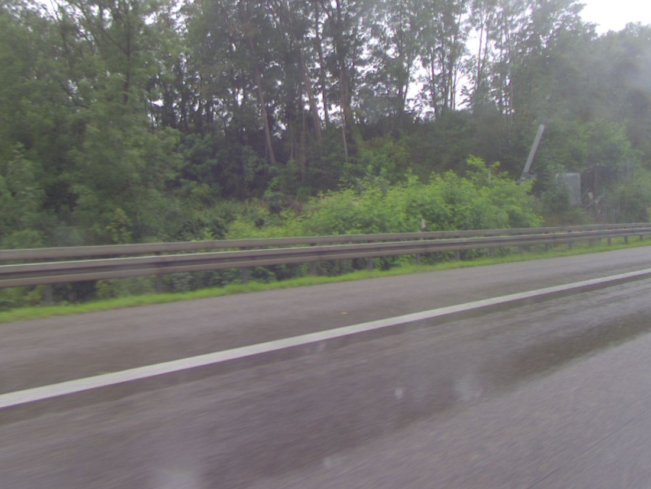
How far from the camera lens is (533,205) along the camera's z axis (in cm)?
3159

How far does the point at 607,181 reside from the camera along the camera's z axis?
41445 mm

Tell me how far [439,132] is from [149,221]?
3337 cm

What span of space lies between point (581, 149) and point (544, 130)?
5761 millimetres

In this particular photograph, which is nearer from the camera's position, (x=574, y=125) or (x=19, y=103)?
(x=19, y=103)

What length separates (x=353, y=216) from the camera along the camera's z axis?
2276 cm

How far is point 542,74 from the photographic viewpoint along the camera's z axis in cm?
4819

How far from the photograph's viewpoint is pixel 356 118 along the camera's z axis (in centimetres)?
4671

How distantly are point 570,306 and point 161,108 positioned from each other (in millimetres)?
51575

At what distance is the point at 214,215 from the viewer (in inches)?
1311

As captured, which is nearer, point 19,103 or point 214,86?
point 19,103

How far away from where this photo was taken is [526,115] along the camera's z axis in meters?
42.7

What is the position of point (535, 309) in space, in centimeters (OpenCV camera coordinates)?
(305, 91, 924)

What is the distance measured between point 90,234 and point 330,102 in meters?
33.9

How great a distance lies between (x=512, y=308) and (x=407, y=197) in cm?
1473

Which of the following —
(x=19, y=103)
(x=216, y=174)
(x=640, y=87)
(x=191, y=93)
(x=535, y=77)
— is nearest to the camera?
(x=19, y=103)

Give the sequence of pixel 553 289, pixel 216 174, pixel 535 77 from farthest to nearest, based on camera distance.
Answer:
1. pixel 216 174
2. pixel 535 77
3. pixel 553 289

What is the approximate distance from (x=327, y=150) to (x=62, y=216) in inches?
1050

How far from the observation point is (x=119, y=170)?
20.9m

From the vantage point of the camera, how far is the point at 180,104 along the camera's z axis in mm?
54188

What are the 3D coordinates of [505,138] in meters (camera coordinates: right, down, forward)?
(12.65, -7.38, 43.65)

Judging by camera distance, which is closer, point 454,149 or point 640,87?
point 454,149

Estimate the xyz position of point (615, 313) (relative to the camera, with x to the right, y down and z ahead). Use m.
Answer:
(4.01, 0.90, 8.95)
